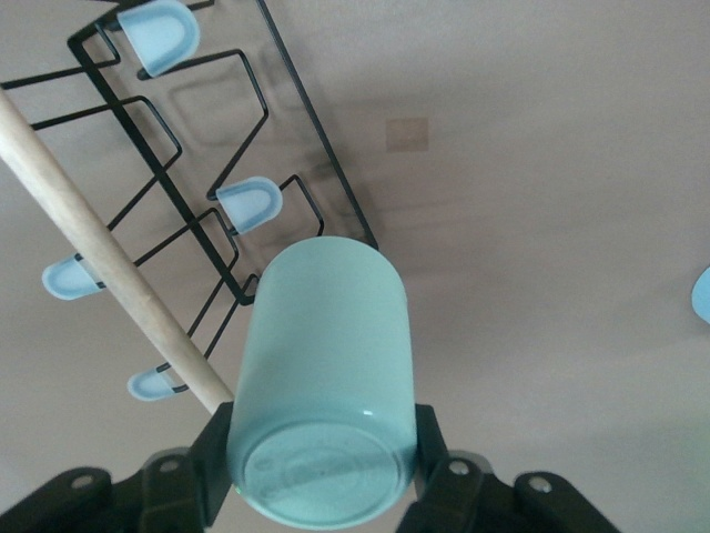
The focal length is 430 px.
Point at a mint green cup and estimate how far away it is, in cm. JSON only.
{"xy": [322, 443], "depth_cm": 12.1}
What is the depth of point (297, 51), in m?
0.28
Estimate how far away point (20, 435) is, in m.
0.50
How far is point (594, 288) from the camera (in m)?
0.35
